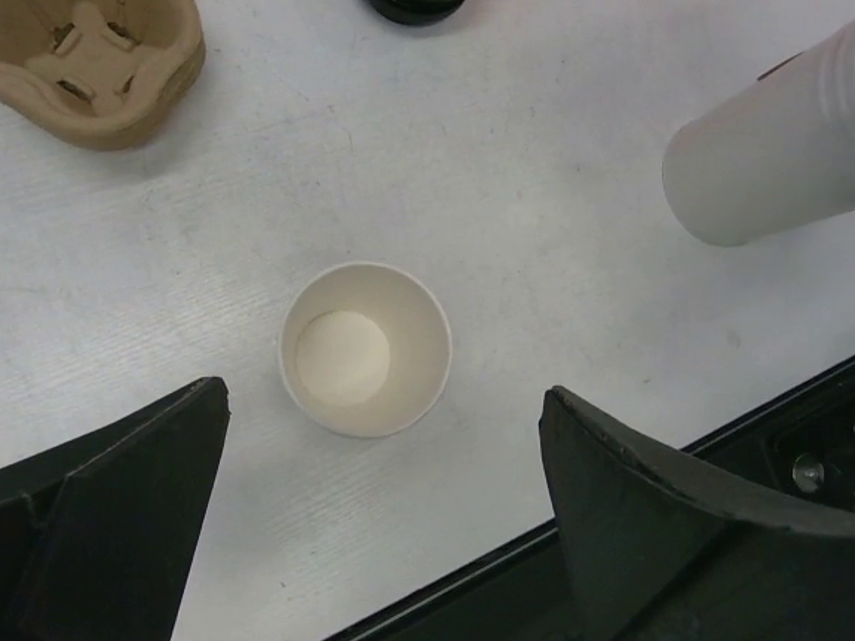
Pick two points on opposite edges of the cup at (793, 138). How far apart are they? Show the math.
Actual span: about 9.8 cm
Opposite edges: (758, 82), (839, 211)
Span in pixels = sqrt((839 - 758)^2 + (211 - 82)^2) = 152 px
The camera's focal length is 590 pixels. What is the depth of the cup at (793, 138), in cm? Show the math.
Distance from the camera = focal length * actual span / span in pixels = 590 * 9.8 / 152 = 38.0 cm
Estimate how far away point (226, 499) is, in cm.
35.0
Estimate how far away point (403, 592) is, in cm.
37.1
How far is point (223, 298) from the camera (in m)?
0.36
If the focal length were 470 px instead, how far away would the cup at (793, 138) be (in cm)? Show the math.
Distance from the camera = focal length * actual span / span in pixels = 470 * 9.8 / 152 = 30.3 cm
